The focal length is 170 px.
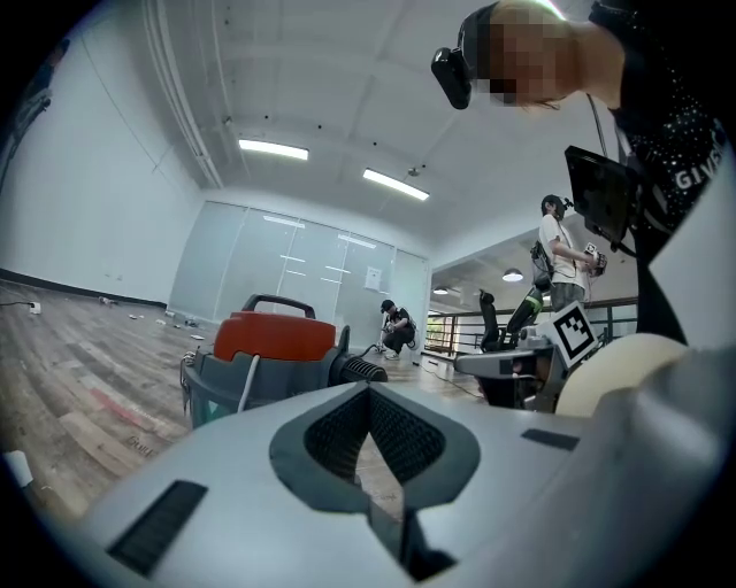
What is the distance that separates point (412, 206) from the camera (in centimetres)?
387.7

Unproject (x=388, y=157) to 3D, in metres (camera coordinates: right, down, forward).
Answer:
(0.398, -2.647, 2.819)

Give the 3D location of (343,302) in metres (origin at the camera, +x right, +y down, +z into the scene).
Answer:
(-0.469, 0.150, 3.340)

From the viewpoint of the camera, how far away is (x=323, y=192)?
11.314 feet

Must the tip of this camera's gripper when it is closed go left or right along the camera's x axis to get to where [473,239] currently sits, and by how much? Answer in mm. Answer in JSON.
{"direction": "right", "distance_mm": 2090}

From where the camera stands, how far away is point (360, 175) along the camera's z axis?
327.5cm

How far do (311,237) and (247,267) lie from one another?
1.34 metres

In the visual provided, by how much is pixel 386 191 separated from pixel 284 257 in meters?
2.65

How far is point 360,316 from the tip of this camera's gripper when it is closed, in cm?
333.8

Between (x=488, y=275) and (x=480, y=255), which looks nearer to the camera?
(x=480, y=255)

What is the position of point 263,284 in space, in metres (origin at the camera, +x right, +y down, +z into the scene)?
(-1.896, -0.197, 2.906)

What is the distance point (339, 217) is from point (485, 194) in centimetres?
303.4

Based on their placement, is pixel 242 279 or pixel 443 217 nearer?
pixel 242 279

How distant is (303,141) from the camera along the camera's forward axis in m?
2.49

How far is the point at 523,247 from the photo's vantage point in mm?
3537

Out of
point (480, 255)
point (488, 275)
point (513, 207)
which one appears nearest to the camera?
point (513, 207)

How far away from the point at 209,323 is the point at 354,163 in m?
4.09

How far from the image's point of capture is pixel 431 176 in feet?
10.11

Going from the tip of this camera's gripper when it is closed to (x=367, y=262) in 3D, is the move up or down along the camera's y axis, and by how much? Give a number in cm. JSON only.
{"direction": "up", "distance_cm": 73.7}

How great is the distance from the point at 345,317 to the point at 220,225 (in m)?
3.15

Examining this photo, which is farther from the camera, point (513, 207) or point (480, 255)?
point (480, 255)

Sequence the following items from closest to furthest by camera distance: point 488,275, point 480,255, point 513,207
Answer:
1. point 513,207
2. point 480,255
3. point 488,275

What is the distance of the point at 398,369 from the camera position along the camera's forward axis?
200.5 cm

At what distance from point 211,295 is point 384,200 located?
165.51 inches

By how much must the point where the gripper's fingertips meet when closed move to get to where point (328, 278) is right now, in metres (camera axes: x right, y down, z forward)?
(-0.764, -0.373, 3.187)

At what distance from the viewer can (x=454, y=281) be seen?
6037 mm

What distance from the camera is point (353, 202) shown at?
11.964 feet
